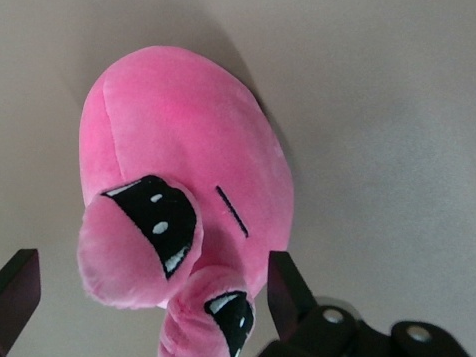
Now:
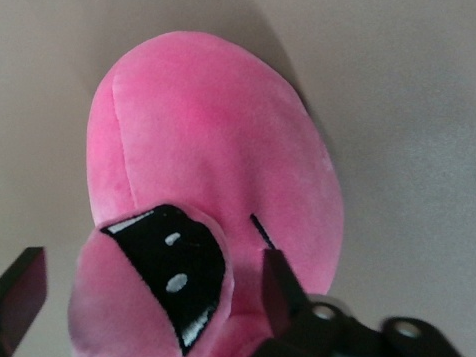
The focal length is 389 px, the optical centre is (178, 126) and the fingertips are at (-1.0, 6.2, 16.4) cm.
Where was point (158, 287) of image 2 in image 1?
[146, 230]
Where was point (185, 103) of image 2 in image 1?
[163, 101]
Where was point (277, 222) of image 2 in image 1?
[237, 192]
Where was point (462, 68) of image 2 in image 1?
[397, 76]
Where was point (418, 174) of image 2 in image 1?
[355, 163]
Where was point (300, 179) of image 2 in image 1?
[254, 160]
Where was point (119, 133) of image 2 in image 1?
[110, 126]
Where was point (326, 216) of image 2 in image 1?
[277, 190]
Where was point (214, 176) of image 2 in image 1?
[187, 156]
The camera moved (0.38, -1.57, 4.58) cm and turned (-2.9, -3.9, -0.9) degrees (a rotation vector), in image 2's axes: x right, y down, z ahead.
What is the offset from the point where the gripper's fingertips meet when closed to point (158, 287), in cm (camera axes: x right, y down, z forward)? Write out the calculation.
Match in image 1: (146, 230)
Lens distortion: small
With the camera's turn undone = (146, 230) rotated by (2.9, 3.9, 0.9) degrees = (171, 209)
Shift in y = 209 − 287 = -78 px
Pixels from centre = 209 − 126 = 83 px
Depth = (focal length × move down − pixels from centre × move ahead) / shift = (389 × (-1.57) − 83 × 4.58) / (-78) = (-610.73 − 380.14) / (-78) = -990.87 / (-78) = 12.7 cm
Right of the camera = (x − centre x) × depth / focal length = (158 − 178) × 12.7 / 389 = -0.7 cm
Down from the camera = (y − centre y) × depth / focal length = (287 − 126) × 12.7 / 389 = 5.3 cm
Offset = (right, down, depth) − fingertips = (-0.7, 5.3, 12.7) − (-1.0, 6.2, 16.4) = (0.3, -0.9, -3.7) cm
Is that point where the fingertips would close? maybe
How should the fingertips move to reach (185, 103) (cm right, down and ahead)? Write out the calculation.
Match in image 1: (163, 101)
Lens distortion: small
With the camera's turn undone = (163, 101) rotated by (2.9, 3.9, 0.9) degrees = (190, 81)
Shift in y = 81 − 103 = -22 px
Pixels from centre = 81 − 126 = -45 px
Depth = (focal length × move down − pixels from centre × move ahead) / shift = (389 × (-1.57) − (-45) × 4.58) / (-22) = (-610.73 − (-206.1)) / (-22) = -404.63 / (-22) = 18.4 cm
Right of the camera = (x − centre x) × depth / focal length = (185 − 178) × 18.4 / 389 = 0.3 cm
Down from the camera = (y − centre y) × depth / focal length = (103 − 126) × 18.4 / 389 = -1.1 cm
Offset = (right, down, depth) − fingertips = (0.3, -1.1, 18.4) − (-1.0, 6.2, 16.4) = (1.3, -7.3, 2.0) cm
Is that point where the fingertips would close? no
